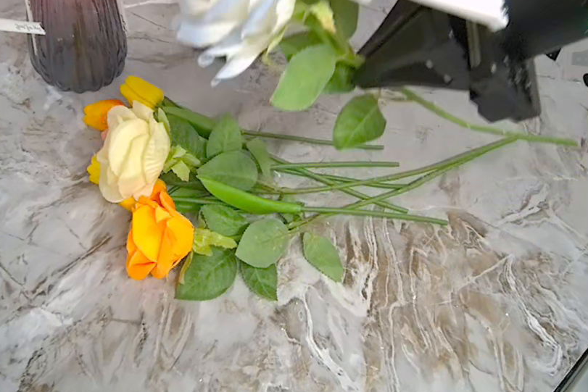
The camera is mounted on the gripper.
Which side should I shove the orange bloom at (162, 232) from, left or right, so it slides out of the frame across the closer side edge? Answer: Right
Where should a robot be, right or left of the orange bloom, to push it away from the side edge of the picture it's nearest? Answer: Left
